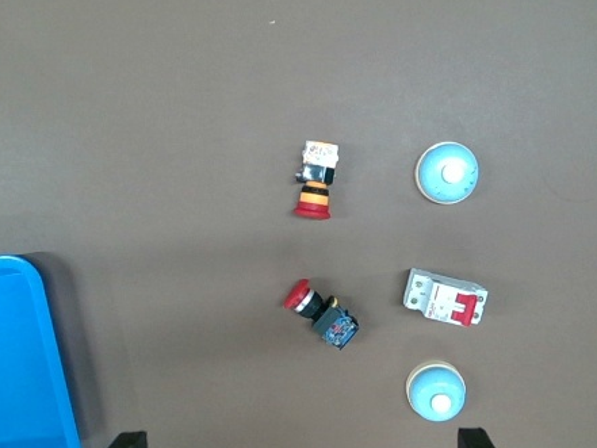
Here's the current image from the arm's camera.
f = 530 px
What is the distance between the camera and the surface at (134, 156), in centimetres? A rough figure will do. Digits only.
58
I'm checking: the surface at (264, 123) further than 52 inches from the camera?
nope
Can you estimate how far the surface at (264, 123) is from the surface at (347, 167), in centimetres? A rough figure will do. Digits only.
10
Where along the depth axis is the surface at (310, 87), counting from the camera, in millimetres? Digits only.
553
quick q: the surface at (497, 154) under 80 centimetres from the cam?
yep
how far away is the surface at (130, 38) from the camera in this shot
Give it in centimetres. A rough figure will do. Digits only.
56
